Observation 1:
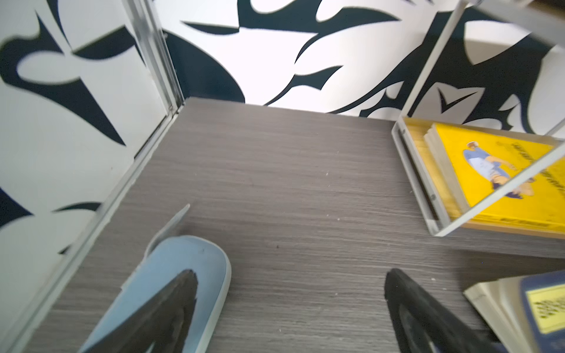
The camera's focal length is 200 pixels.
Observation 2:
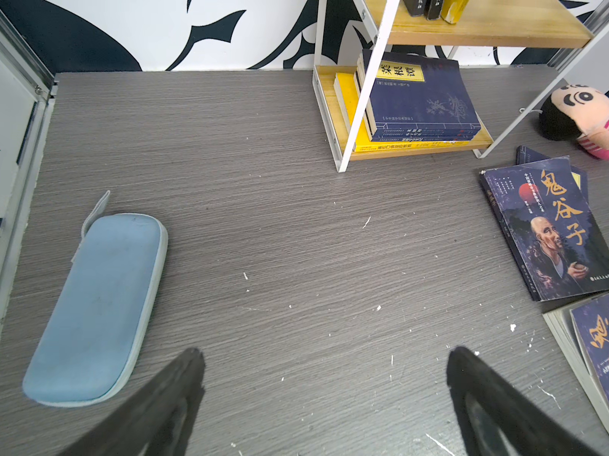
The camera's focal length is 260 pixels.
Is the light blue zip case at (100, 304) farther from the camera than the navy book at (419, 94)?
no

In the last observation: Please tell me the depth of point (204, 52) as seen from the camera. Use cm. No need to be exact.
48 cm

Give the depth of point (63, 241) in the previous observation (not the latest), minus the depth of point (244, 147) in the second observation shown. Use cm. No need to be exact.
-16 cm

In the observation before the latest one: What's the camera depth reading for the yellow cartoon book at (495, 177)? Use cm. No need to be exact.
27 cm

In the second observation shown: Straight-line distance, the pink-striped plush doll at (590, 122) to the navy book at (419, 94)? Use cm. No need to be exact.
37 cm

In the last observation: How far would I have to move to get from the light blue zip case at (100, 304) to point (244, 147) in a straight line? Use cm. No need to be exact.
26 cm

